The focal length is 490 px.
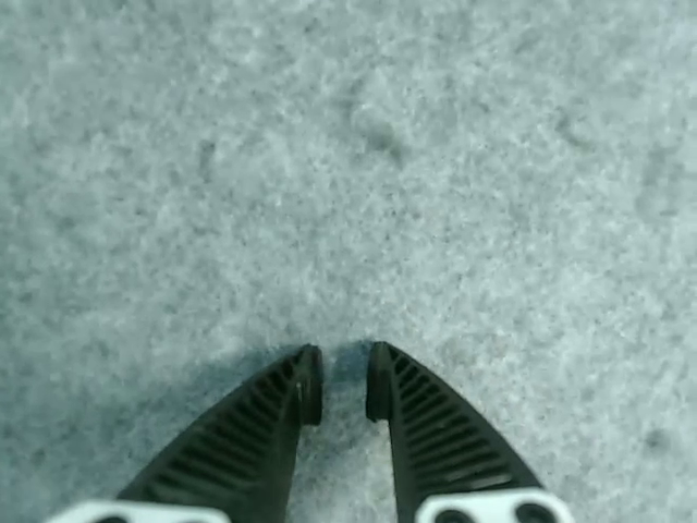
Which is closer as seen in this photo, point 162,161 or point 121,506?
point 121,506

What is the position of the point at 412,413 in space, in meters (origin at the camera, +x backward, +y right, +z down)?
(-0.096, 0.010, 0.030)

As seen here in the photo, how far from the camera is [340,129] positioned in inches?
4.82

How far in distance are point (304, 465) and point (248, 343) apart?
0.03 meters

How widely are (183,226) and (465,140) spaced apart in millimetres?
74

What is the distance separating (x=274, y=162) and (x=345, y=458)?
0.245 feet

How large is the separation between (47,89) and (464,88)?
100 mm

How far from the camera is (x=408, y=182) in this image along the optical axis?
0.409 feet

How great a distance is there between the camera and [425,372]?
0.349 feet

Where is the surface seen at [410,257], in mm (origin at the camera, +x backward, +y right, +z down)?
(-124, 13, -1)

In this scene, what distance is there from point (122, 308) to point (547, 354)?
10.6 cm

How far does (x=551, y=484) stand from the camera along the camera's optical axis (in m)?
0.13

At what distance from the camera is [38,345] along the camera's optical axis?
11.2 cm

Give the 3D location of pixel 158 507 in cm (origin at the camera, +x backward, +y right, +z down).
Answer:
(-7.2, -2.9, 3.6)

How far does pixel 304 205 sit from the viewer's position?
121mm

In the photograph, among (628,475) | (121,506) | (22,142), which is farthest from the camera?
(628,475)

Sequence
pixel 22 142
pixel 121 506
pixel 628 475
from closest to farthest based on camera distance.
pixel 121 506, pixel 22 142, pixel 628 475

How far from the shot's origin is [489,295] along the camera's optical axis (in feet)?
0.42

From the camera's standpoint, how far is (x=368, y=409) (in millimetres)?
116

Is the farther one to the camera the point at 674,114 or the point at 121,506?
the point at 674,114

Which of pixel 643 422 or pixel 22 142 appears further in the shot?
pixel 643 422

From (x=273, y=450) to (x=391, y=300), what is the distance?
0.05m

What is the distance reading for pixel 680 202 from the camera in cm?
13.5
